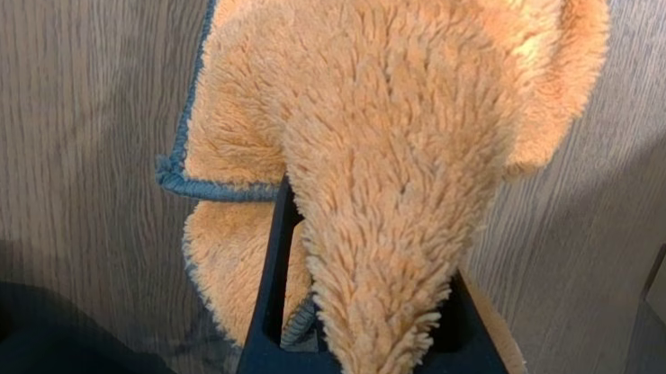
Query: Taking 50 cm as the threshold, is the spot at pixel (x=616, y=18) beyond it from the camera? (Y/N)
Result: N
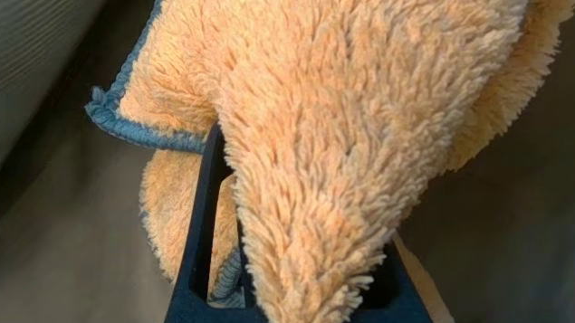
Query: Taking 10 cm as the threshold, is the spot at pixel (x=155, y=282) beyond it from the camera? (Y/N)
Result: Y
